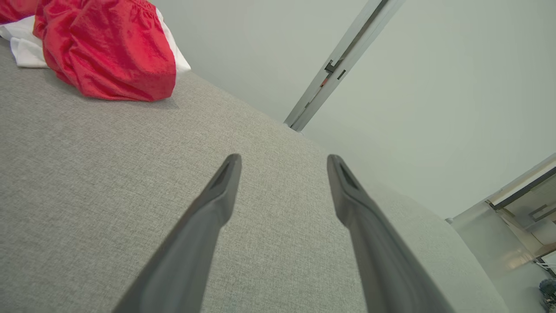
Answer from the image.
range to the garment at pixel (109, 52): 22.7 cm
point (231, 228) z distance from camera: 21.3 cm
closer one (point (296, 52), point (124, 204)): Point (124, 204)
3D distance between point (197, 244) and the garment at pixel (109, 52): 27.0 cm
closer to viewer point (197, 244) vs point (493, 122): Point (197, 244)
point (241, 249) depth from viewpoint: 20.4 cm
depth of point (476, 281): 42.9 cm
